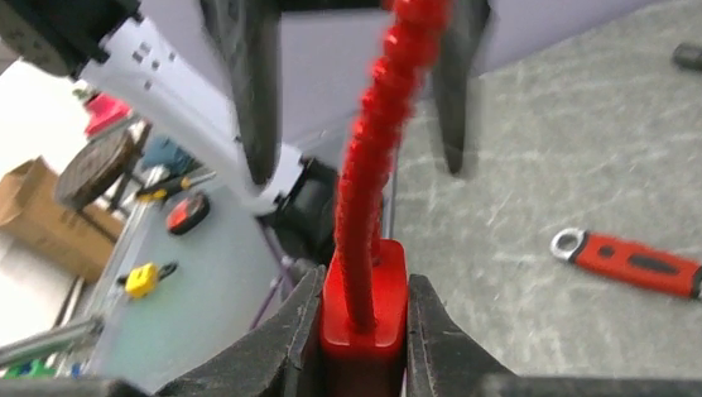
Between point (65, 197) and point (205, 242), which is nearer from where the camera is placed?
point (205, 242)

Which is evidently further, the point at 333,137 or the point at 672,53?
the point at 333,137

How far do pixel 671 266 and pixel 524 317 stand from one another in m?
0.13

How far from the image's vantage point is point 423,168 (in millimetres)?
686

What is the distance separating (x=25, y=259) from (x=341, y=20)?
259.8 centimetres

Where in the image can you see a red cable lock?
(362, 293)

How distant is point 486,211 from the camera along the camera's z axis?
58.1 cm

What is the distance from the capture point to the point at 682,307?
0.40 meters

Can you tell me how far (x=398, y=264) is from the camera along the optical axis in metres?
0.12

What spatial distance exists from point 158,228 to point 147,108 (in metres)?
0.55

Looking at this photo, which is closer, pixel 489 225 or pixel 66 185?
pixel 489 225

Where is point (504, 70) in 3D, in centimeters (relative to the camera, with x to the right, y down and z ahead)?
(20.6, -17.1, 72.4)

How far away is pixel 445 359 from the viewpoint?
0.278ft

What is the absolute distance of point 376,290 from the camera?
0.12 metres

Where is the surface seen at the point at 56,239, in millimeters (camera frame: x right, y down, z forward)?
(-1345, 191, 2601)

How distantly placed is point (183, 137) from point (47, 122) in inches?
116.62

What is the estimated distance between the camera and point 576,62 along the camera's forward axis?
25.68 inches

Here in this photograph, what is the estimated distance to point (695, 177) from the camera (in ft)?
1.53
